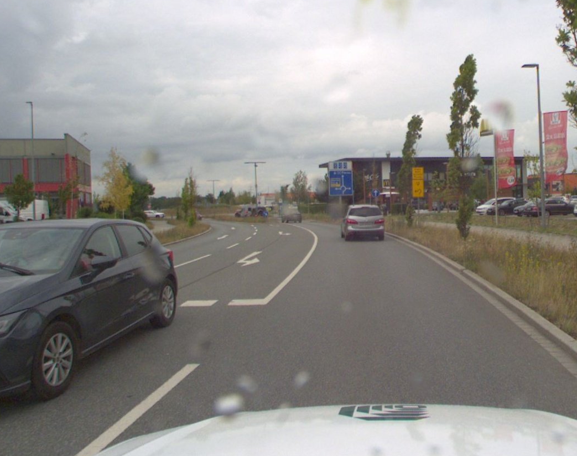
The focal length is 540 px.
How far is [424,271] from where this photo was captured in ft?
38.5

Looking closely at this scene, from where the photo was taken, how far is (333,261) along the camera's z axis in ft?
47.9

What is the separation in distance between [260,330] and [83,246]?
2192mm

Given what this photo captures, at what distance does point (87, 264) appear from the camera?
5163mm

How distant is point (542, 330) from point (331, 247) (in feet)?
45.3

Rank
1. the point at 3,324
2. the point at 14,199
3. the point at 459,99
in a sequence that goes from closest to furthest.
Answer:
the point at 3,324, the point at 459,99, the point at 14,199

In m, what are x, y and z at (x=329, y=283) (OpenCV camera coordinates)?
(0.88, 1.06, 10.47)

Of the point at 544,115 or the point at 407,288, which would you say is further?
the point at 544,115

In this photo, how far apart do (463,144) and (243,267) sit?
30.0 ft

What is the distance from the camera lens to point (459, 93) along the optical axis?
1785 cm

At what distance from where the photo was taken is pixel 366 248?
18786 millimetres

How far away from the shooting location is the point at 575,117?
7709 millimetres

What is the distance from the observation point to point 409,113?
26352mm

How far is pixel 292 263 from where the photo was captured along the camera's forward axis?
14581 millimetres

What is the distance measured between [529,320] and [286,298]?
13.1ft

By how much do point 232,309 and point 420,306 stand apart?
280cm

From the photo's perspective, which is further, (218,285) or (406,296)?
(218,285)

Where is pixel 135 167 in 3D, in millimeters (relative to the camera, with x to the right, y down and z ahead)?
(-21065, -8672, 81054)

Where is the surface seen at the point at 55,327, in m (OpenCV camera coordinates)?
(-1.83, 0.78, 4.77)

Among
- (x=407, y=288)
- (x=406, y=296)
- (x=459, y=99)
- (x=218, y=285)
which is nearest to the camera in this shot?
(x=406, y=296)

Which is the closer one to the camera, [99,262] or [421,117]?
[99,262]

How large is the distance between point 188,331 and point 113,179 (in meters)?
45.0

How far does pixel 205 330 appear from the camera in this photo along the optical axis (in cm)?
689
